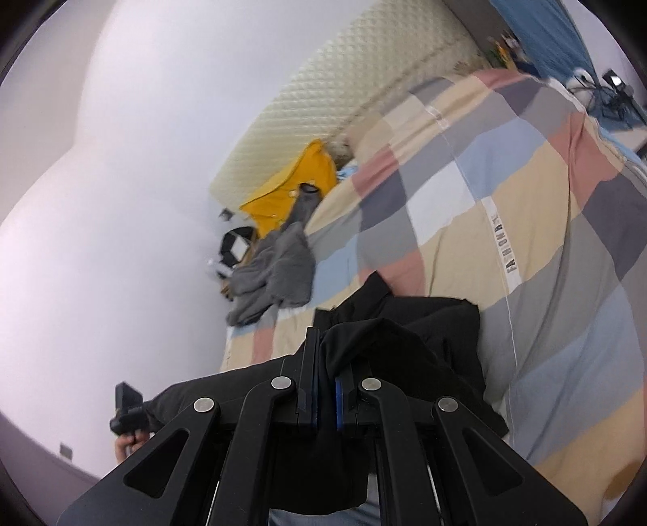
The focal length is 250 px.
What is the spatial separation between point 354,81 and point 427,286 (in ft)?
3.183

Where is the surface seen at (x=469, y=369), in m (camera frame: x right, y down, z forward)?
(0.217, 0.146, 0.296)

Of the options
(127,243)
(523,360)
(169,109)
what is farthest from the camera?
(127,243)

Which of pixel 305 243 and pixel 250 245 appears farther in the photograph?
pixel 250 245

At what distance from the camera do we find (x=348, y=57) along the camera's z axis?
0.792 m

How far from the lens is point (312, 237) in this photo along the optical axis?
95.7 centimetres

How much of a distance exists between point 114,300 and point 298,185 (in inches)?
53.56

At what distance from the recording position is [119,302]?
1201 millimetres

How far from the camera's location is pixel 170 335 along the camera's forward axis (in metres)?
1.372

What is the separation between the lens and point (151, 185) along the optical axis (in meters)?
1.522

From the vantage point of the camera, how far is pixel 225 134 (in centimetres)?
122.2

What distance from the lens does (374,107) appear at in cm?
95.4

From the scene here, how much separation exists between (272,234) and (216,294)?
0.850 m

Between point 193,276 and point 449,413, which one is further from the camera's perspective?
point 193,276

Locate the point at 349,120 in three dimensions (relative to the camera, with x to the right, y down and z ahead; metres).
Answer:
(0.136, -0.716, 1.038)

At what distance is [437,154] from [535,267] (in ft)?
1.462

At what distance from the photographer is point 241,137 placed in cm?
117.1
